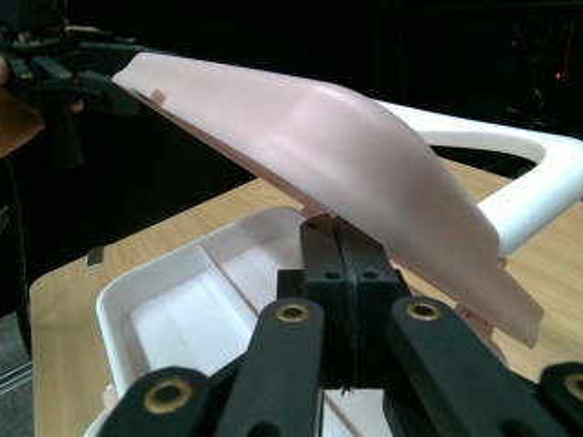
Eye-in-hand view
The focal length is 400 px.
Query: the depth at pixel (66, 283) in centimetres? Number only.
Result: 53.4
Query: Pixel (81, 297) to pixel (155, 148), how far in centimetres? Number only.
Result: 95.3
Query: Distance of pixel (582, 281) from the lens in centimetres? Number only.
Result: 36.0
